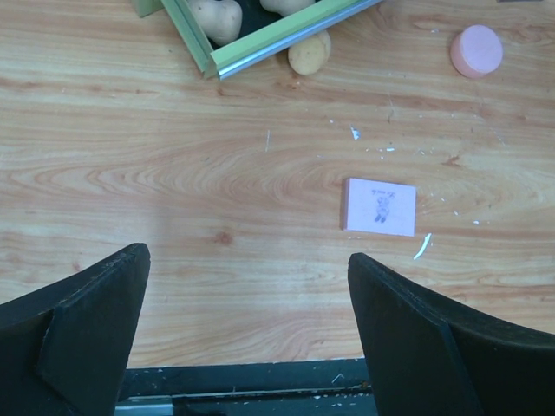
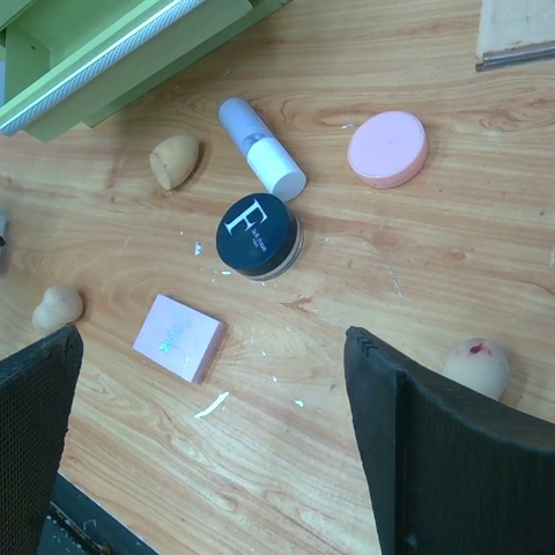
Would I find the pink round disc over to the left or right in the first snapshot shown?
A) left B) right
B) right
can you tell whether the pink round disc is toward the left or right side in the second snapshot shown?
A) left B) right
B) right
